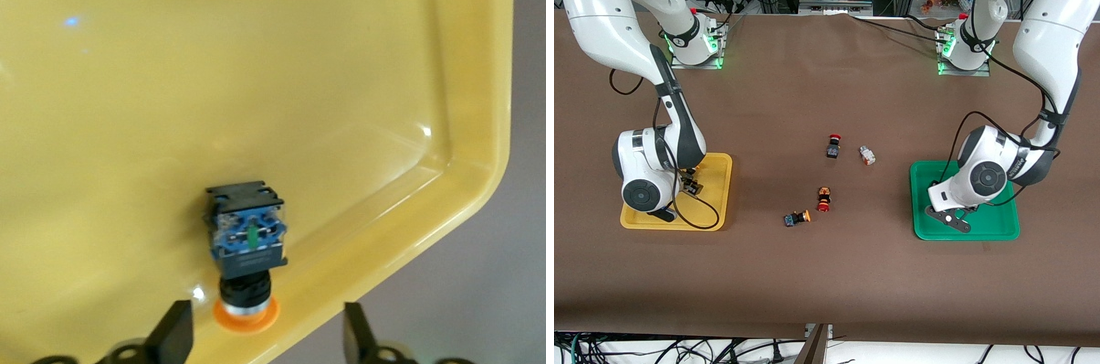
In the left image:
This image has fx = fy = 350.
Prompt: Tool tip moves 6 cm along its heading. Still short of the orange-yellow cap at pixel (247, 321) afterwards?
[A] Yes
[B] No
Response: [B]

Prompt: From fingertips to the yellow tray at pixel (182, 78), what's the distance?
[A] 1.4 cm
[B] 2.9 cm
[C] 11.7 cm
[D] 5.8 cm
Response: [C]

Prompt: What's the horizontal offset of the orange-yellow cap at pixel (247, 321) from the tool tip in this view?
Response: left: 1.6 cm

